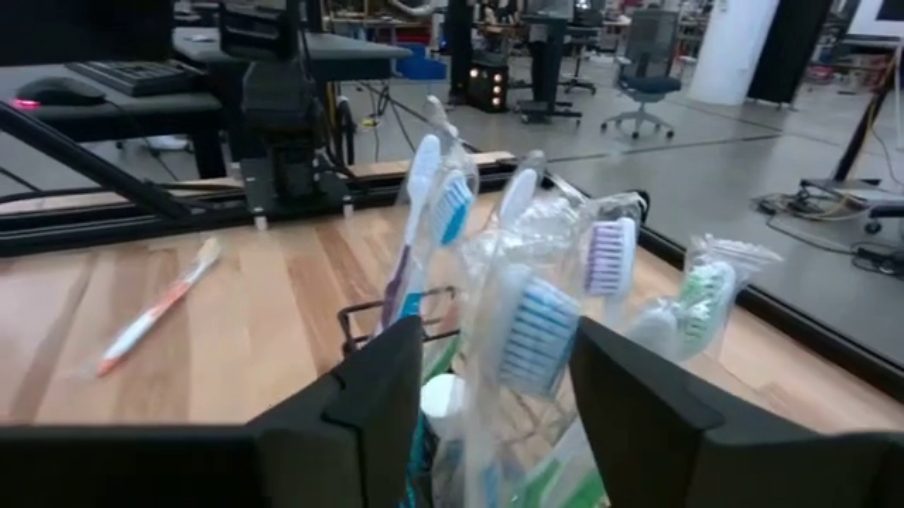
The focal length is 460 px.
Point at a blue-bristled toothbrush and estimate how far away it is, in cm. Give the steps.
Position in the image: (538, 312)
Endpoints: (520, 390), (542, 278)
Size in the image = sqrt((542 - 520)^2 + (390 - 278)^2) = 114 px
Actual size: about 2.7 cm
Distance = focal length * actual size / size in the image = 460 * 2.7 / 114 = 10.9 cm
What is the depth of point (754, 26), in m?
5.197
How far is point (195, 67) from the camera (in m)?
0.898
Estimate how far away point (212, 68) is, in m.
0.846
